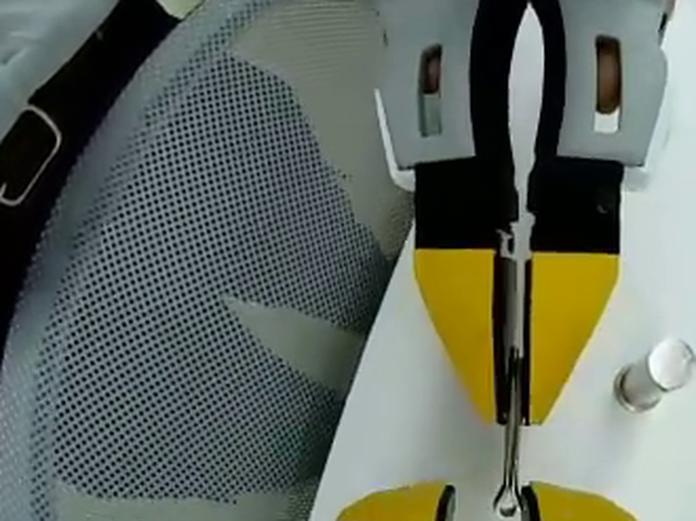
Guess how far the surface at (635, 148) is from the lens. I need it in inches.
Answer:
3.4 inches
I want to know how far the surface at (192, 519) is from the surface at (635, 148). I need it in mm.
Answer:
248 millimetres
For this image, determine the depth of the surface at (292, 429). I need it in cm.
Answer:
25.3 centimetres
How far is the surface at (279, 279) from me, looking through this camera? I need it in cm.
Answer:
25.6 centimetres
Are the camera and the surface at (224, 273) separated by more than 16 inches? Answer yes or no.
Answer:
no
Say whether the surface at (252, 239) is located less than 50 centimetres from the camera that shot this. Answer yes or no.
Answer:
yes
